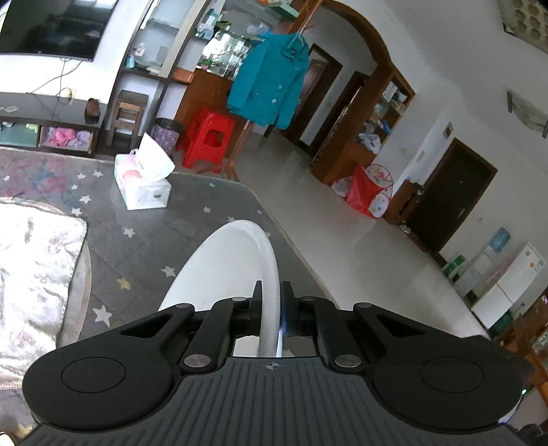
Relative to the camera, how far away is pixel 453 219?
3708mm

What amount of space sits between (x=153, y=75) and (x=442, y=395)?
2.041 meters

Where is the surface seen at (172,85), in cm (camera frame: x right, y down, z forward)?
(-85.3, -118.8, 182.9)

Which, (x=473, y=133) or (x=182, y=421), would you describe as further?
(x=473, y=133)

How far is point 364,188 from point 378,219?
2.161 ft

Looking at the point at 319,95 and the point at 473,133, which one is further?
the point at 319,95

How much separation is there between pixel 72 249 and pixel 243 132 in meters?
2.146

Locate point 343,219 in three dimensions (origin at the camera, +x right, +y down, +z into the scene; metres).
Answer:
(0.913, -0.068, 3.180)

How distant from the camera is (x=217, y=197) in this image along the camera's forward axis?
62.0 centimetres

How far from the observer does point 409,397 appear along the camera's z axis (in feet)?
0.139

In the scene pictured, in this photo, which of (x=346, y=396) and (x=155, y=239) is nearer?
(x=346, y=396)

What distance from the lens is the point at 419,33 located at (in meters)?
2.325

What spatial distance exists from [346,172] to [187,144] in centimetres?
262.1

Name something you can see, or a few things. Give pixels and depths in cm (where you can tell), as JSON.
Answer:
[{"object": "tabletop", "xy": [144, 233], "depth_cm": 39.9}, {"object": "tissue box", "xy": [142, 187], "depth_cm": 41.3}, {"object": "pale towel", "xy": [31, 268]}]

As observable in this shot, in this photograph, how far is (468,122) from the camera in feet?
10.819

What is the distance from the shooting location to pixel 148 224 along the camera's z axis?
0.423 m

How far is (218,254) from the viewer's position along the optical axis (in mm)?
195

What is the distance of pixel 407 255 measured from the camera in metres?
3.441
